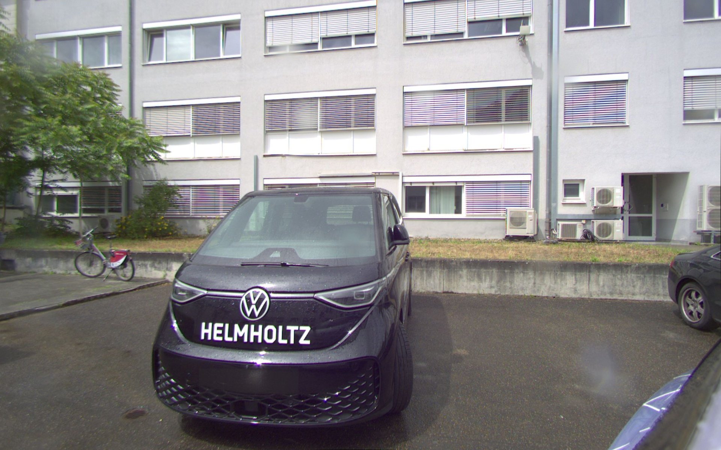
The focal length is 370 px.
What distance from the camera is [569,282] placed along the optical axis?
280 inches

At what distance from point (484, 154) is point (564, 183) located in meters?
2.73

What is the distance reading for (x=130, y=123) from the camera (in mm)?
12588

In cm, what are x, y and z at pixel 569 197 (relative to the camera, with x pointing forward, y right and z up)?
(1223, 703, 73)

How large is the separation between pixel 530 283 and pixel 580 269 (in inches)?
36.5

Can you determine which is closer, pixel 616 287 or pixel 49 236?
pixel 616 287

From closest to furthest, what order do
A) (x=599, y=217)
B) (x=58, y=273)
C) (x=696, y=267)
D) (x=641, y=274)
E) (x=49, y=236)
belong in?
(x=696, y=267) → (x=641, y=274) → (x=58, y=273) → (x=599, y=217) → (x=49, y=236)

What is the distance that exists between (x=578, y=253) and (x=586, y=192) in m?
5.01

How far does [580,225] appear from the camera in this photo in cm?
1163

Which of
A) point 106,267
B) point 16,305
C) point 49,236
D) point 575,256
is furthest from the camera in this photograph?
point 49,236

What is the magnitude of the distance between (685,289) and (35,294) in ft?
35.4

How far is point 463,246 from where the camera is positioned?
9557mm

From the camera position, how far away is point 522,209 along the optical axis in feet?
39.3

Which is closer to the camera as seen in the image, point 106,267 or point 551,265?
point 551,265

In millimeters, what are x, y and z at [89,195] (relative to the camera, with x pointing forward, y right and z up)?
(19024, -13592, 1242)

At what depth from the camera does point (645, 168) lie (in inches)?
461

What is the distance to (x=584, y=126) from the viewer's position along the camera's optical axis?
1200cm

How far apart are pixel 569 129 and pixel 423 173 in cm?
479

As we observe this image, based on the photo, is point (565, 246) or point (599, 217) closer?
point (565, 246)

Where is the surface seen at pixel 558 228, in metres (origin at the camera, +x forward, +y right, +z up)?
(12.17, 6.63, -0.25)

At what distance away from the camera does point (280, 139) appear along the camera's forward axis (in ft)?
46.3

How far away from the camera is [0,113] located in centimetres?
1227

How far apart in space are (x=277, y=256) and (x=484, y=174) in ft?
36.2
